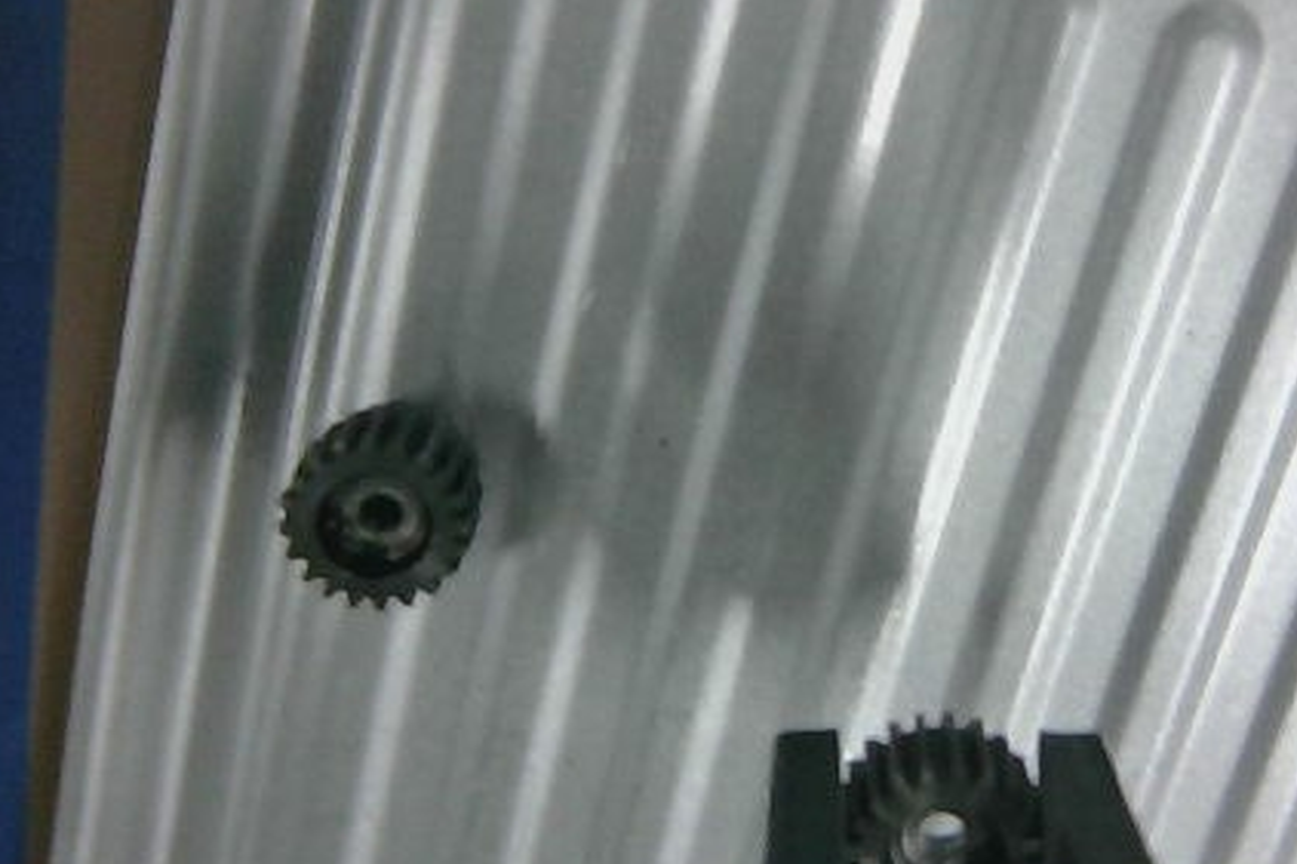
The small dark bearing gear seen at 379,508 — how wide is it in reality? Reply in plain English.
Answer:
Something like 2.2 cm.
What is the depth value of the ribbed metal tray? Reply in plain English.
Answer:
Depth: 17.0 cm.
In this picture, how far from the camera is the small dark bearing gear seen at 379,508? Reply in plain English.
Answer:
About 16.5 cm.
